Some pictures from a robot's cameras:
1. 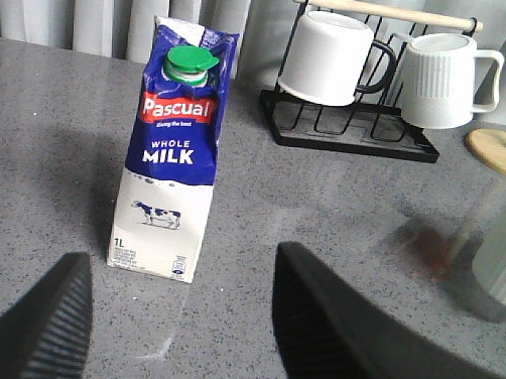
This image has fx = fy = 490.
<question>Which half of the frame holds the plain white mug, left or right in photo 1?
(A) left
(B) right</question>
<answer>B</answer>
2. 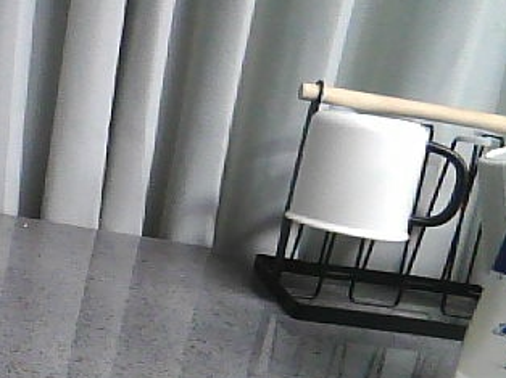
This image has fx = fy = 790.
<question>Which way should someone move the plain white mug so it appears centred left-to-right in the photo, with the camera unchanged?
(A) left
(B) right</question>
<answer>A</answer>
